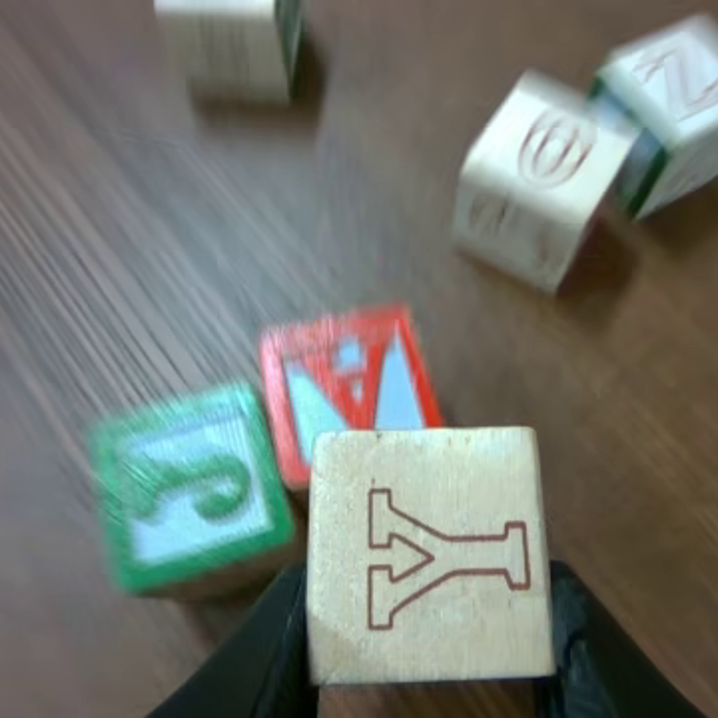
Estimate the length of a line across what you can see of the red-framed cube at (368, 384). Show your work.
Physical size: about 3.0 cm
Endpoints: (269, 415), (423, 367)
Size in the image = sqrt((423 - 269)^2 + (415 - 367)^2) = 161 px
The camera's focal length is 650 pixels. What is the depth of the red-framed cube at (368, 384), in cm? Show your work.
Distance = focal length * physical size / size in the image = 650 * 3.0 / 161 = 12.1 cm
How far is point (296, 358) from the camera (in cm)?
12.1
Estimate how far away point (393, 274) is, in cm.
16.3
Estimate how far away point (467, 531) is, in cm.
8.5
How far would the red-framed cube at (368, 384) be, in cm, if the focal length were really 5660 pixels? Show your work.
Distance = focal length * physical size / size in the image = 5660 * 3.0 / 161 = 105.5 cm
